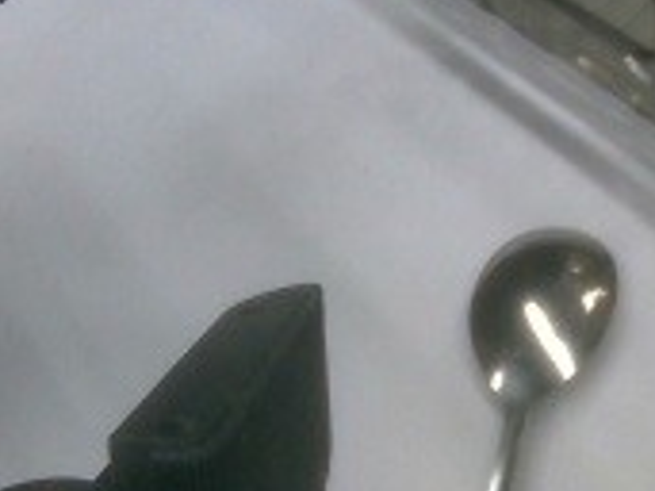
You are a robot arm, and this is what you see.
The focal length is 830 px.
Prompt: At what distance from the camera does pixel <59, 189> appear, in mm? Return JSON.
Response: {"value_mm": 300}

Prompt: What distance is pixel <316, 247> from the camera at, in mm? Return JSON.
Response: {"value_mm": 248}

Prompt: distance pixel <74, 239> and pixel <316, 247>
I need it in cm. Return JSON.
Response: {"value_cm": 8.6}

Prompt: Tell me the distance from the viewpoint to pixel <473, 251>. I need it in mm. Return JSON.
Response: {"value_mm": 226}

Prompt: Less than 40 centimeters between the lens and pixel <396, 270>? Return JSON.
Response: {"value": true}

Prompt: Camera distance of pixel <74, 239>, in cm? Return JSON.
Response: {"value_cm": 28.7}

